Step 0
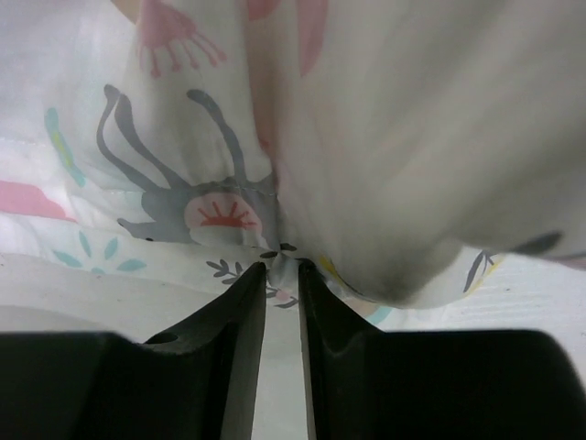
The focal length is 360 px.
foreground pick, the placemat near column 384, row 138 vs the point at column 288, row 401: placemat near column 384, row 138
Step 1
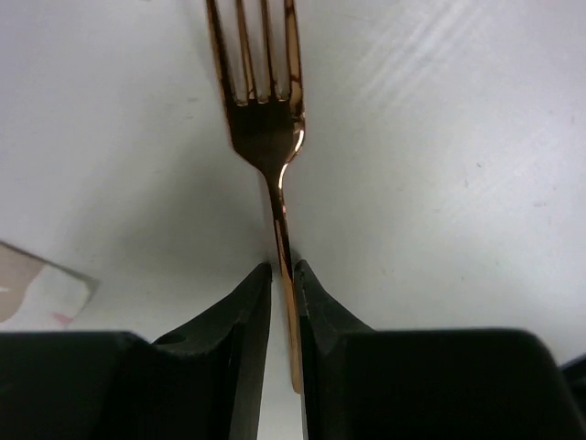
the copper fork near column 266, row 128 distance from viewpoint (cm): 11.1
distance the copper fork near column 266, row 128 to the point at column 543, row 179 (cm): 11.2
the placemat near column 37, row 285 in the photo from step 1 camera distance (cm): 14.0
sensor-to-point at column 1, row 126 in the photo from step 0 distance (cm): 12.7
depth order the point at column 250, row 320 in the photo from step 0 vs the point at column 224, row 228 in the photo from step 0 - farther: point at column 224, row 228 in the photo from step 0
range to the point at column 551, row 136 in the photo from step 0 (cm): 10.6
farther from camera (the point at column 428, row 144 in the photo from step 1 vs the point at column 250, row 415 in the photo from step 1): point at column 428, row 144 in the photo from step 1
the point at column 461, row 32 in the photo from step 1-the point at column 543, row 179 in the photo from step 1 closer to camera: point at column 461, row 32 in the photo from step 1
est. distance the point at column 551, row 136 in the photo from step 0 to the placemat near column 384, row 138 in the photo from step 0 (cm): 4.9
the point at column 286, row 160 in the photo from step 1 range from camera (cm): 11.9
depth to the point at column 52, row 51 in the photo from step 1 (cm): 9.5
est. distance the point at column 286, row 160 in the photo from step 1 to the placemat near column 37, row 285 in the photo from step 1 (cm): 11.0
